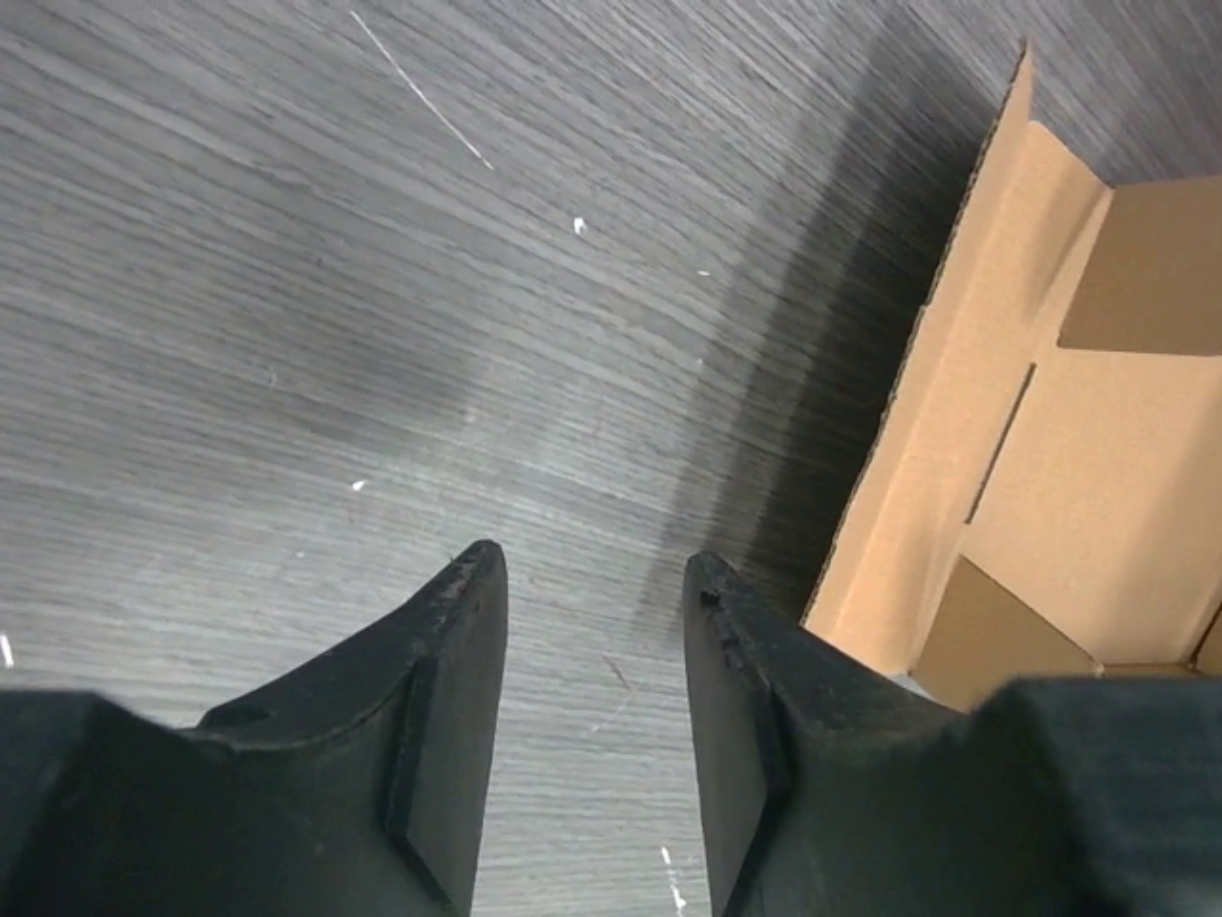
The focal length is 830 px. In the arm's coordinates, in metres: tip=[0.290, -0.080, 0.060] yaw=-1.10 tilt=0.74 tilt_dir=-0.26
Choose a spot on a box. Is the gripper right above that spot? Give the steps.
Box: pixel (1154, 402)
Going straight down, the gripper lands at: (482, 479)
Gap right in the picture ≈ 0.283 m
Gap up in the picture ≈ -0.019 m, after correcting for the viewing angle (in raw pixels, the point is above the landing spot)
Picture right, in the arm's axes = (cos(yaw), sin(yaw)) = (cos(-1.10), sin(-1.10)) = (0.454, -0.891)
Picture up, in the arm's axes = (-sin(yaw), cos(yaw)) = (0.891, 0.454)
Move = gap right × picture right + gap up × picture up = 0.283 × (0.454, -0.891) + (-0.019) × (0.891, 0.454) = (0.112, -0.261) m
New position = tip + move = (0.290, -0.080) + (0.112, -0.261) = (0.402, -0.341) m
Length of the move = √(0.112² + (-0.261)²) = 0.284 m
Lined up (within 0.02 m)? 0.284 ≥ 0.02, so no
